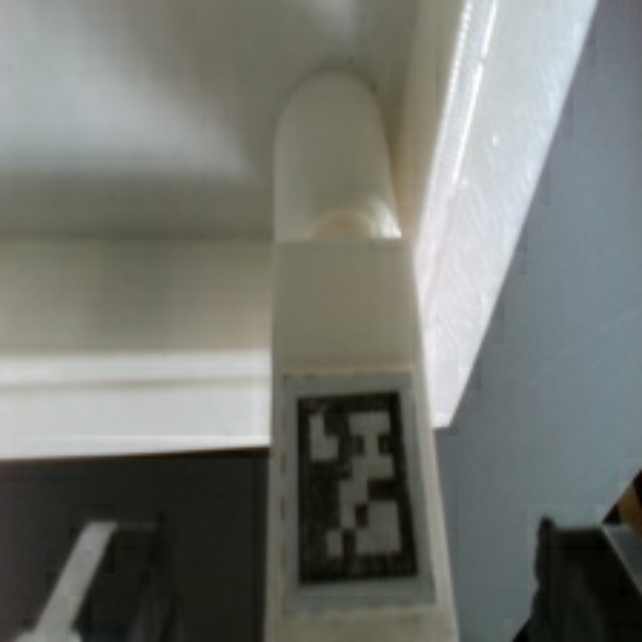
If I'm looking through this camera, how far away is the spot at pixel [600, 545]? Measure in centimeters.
roughly 7.8 centimeters

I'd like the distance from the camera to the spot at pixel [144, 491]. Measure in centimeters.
roughly 21.4 centimeters

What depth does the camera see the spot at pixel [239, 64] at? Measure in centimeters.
roughly 11.6 centimeters

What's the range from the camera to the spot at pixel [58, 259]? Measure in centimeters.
roughly 13.2 centimeters

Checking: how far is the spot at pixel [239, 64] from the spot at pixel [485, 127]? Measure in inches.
roughly 2.4 inches

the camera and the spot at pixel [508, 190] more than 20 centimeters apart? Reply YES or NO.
NO

